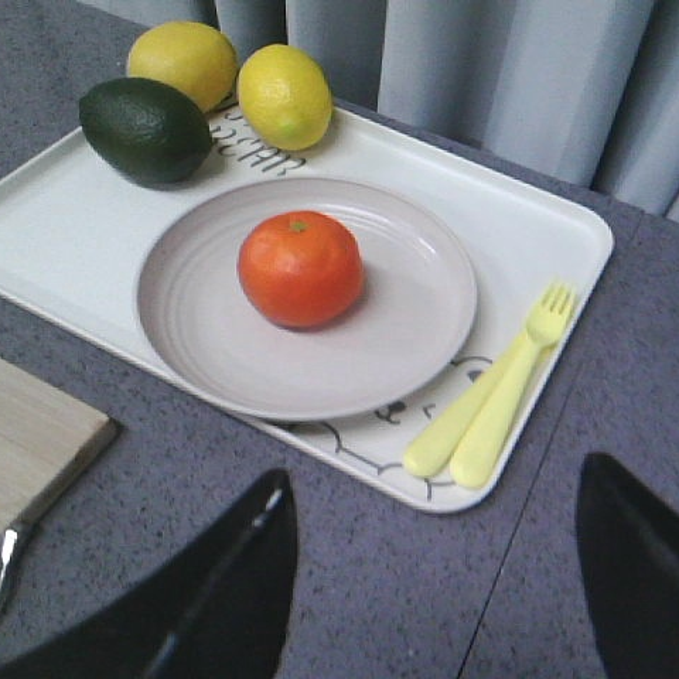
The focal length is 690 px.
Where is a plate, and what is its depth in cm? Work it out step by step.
Location: (348, 367)
Edges: (136, 299), (476, 299)
Span in the image = 476 − 136 = 340 px
Physical span ≈ 19.6 cm
Distance from the camera = focal length × physical span / span in the image = 690 × 19.6 / 340 = 39.8 cm
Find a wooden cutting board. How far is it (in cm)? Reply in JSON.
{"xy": [44, 434], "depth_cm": 34.6}
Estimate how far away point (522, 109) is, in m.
0.49
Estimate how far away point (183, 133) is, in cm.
46.3
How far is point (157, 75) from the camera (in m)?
0.49
